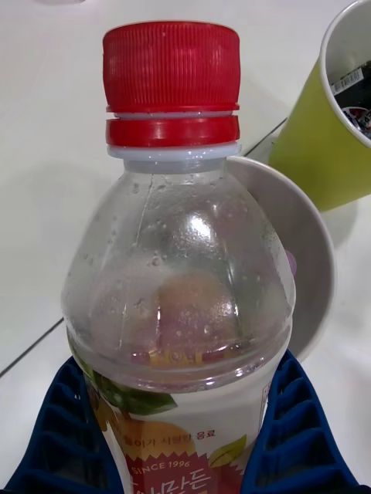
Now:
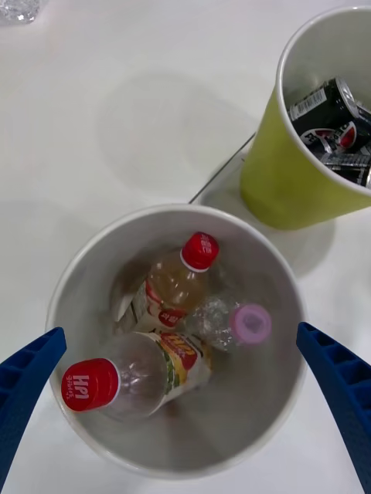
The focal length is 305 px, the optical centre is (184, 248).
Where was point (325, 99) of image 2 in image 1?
[362, 78]
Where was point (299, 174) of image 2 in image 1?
[334, 144]
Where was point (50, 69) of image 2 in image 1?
[95, 48]
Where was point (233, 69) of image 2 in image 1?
[267, 57]
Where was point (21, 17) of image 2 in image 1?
out of view
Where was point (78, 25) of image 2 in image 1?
[123, 9]
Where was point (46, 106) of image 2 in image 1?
[90, 82]
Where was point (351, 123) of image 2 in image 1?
out of view
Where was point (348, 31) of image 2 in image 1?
out of view
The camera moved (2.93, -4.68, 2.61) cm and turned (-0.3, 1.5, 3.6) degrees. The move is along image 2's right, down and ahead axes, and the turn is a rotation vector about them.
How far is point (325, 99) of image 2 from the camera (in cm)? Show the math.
In image 1: (362, 78)
Lens distortion: small
With the camera's turn undone = (362, 78) rotated by (0.3, -1.5, -3.6) degrees = (341, 68)
Shift in y = 68 − 99 = -31 px
Pixels from centre = 68 − 248 = -180 px
Depth = (focal length × move down − pixels from centre × move ahead) / shift = (305 × (-4.68) − (-180) × 2.61) / (-31) = (-1427.4 − (-469.8)) / (-31) = -957.6 / (-31) = 30.9 cm
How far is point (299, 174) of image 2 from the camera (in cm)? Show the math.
In image 1: (334, 144)
Lens distortion: small
With the camera's turn undone = (334, 144) rotated by (0.3, -1.5, -3.6) degrees = (318, 135)
Shift in y = 135 − 174 = -39 px
Pixels from centre = 135 − 248 = -113 px
Depth = (focal length × move down − pixels from centre × move ahead) / shift = (305 × (-4.68) − (-113) × 2.61) / (-39) = (-1427.4 − (-294.93)) / (-39) = -1132.47 / (-39) = 29.0 cm
